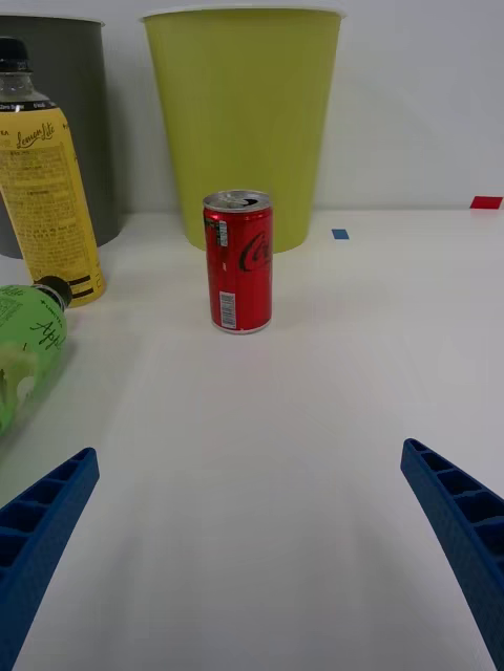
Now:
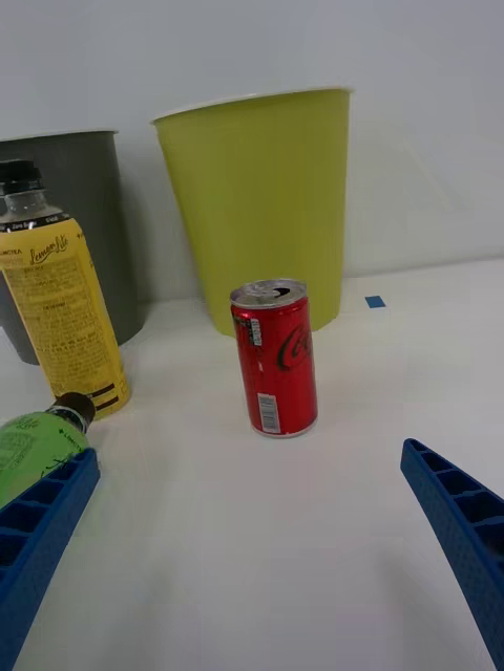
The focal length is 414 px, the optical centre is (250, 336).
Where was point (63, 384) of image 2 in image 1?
[42, 269]
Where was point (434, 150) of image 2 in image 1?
[418, 91]
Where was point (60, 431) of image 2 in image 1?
[42, 302]
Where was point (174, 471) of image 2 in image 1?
[141, 351]
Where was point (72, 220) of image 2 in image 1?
[59, 110]
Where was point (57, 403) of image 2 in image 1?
[37, 283]
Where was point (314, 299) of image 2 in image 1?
[282, 221]
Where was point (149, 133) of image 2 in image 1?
[138, 33]
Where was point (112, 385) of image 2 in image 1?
[88, 277]
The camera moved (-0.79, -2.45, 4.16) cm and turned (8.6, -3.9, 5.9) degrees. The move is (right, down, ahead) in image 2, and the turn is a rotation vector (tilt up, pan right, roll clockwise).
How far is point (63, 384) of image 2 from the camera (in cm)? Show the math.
In image 1: (42, 269)
Lens distortion: small
With the camera's turn undone = (42, 269) rotated by (-8.6, 3.9, -5.9) degrees = (75, 352)
Parallax in y = 352 − 384 = -32 px
Pixels from centre = 352 − 336 = 16 px
Depth = (focal length × move down − pixels from centre × move ahead) / parallax = (414 × (-2.45) − 16 × 4.16) / (-32) = (-1014.3 − 66.56) / (-32) = -1080.86 / (-32) = 33.8 cm
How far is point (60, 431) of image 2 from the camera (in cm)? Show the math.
In image 1: (42, 302)
Lens distortion: small
With the camera's turn undone = (42, 302) rotated by (-8.6, 3.9, -5.9) degrees = (77, 384)
Parallax in y = 384 − 431 = -47 px
Pixels from centre = 384 − 336 = 48 px
Depth = (focal length × move down − pixels from centre × move ahead) / parallax = (414 × (-2.45) − 48 × 4.16) / (-47) = (-1014.3 − 199.68) / (-47) = -1213.98 / (-47) = 25.8 cm
